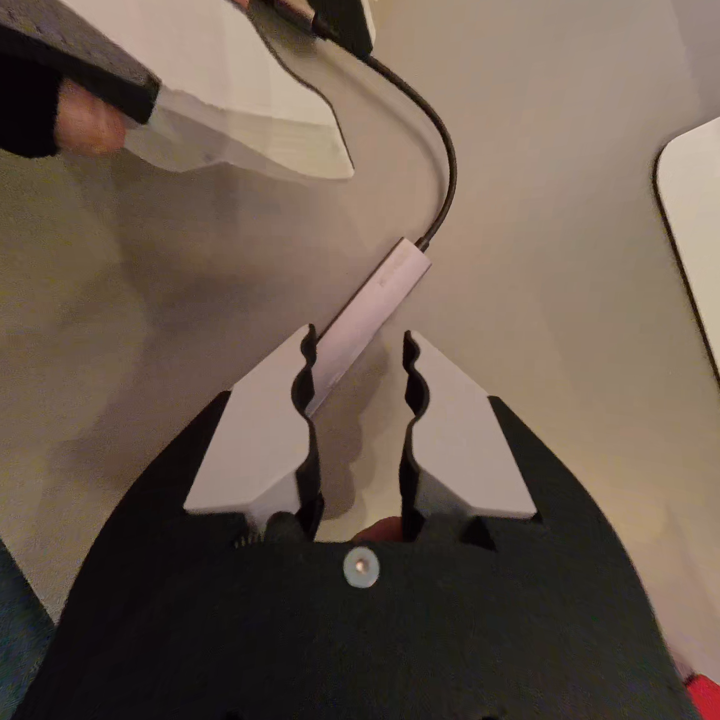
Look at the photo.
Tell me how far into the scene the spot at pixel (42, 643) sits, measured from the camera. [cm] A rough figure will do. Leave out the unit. 16
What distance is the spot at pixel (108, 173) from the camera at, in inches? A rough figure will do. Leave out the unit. 5
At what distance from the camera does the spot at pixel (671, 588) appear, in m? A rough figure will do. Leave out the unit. 0.22
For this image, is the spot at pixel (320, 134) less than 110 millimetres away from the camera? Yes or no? Yes
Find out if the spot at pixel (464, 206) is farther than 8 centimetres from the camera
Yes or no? Yes
